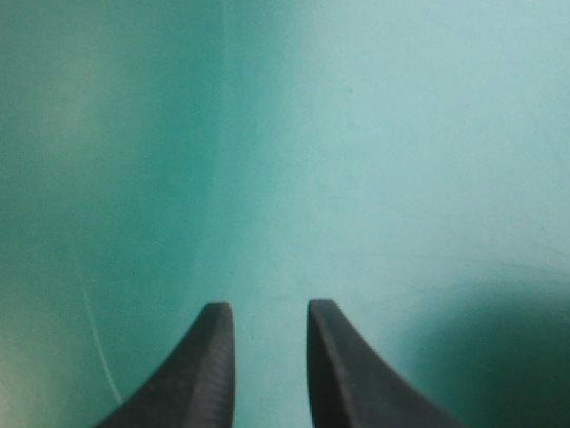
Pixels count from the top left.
[request] checking depth order, point (x=350, y=19) or point (x=47, y=117) nearer the camera? Answer in JSON.
[reply] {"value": "point (x=47, y=117)"}
[request] What is the distance between the camera and the cover seen at (x=408, y=134)? Give it in cm. Answer in JSON.
[reply] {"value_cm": 28.5}
[request] If I'm looking through this camera, how far away is point (x=262, y=339)? Give it in cm. Answer in JSON.
[reply] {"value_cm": 23.8}
[request] Guess how far point (x=262, y=93) is from the lens. Give it in cm. Answer in JSON.
[reply] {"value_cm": 27.8}
[request] How far away does point (x=448, y=281) sit from the point where this was shot? Give it in cm. Answer in JSON.
[reply] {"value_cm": 26.2}
